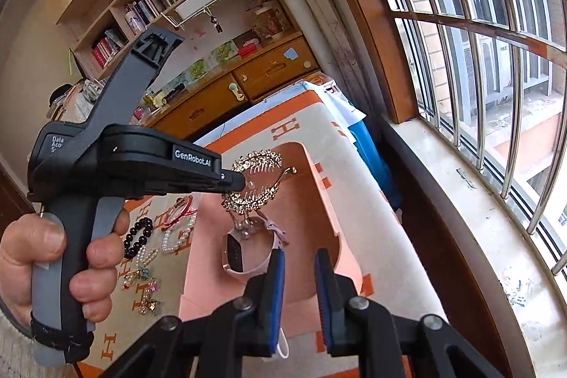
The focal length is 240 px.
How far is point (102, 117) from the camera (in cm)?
9.3
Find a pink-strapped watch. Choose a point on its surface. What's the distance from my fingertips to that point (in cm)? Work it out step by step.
Where the fingertips would meet: pixel (300, 259), depth ≈ 12.9 cm
Pink-strapped watch: pixel (250, 226), depth ≈ 23.7 cm
Forward = object depth - fingertip depth = 23.7 - 12.9 = 10.8 cm
Right of the fingertips ≈ -4.9 cm
Down from the fingertips ≈ -0.3 cm
Total distance = sqrt(forward^2 + right^2 + down^2) = sqrt(10.8^2 + (-4.9)^2 + (-0.3)^2) = 11.9 cm
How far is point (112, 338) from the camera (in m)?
0.228
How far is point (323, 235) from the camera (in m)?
0.203
